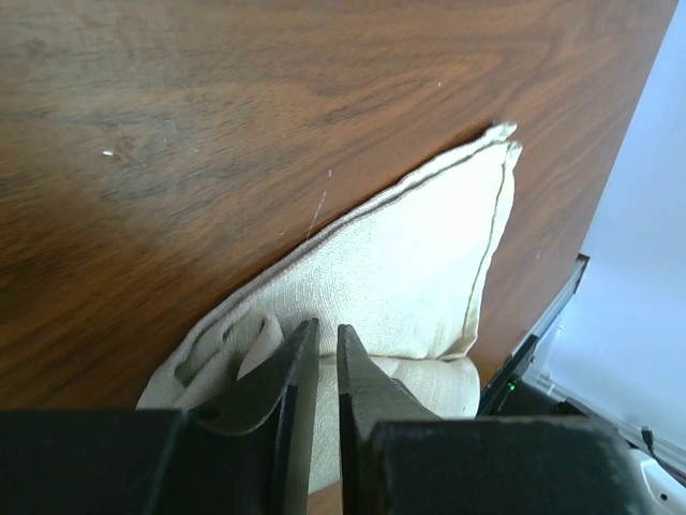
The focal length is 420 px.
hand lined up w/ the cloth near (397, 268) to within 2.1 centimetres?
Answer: Nope.
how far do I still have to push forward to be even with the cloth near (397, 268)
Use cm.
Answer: 4.3
